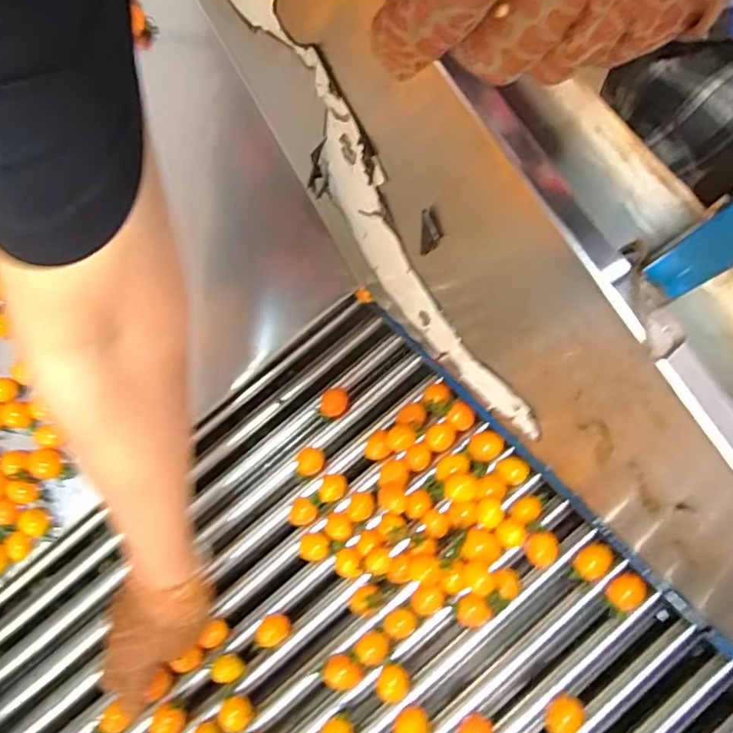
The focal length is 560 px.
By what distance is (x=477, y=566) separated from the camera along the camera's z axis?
0.450 metres

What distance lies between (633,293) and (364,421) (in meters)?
0.277

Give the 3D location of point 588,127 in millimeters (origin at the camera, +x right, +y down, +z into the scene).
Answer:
(144, -156, 377)

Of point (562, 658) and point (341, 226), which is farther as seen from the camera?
point (341, 226)

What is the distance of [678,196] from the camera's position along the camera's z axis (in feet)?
1.144

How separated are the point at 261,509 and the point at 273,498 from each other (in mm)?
16

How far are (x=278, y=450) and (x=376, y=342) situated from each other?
0.148m

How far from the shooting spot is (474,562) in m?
0.452

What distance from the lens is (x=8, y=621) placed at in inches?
20.31

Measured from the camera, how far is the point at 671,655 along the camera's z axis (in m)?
0.417

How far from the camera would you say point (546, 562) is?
451mm

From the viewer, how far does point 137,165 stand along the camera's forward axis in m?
0.206

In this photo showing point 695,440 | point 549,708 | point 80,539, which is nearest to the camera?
point 695,440

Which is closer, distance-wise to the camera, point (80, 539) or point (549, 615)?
point (549, 615)

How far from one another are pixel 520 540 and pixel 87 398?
35.7 cm

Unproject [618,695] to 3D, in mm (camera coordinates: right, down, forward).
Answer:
(189, 248, 414)

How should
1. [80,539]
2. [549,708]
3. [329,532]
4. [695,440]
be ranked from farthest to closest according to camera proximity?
1. [80,539]
2. [329,532]
3. [549,708]
4. [695,440]

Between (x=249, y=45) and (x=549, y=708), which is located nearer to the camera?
(x=549, y=708)

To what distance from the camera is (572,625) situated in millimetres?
439

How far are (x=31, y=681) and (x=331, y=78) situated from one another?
1.940 feet

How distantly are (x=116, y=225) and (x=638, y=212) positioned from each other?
0.329m

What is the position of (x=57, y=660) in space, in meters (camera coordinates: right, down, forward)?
(-0.293, 0.278, 0.502)

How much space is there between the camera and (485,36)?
0.508 feet
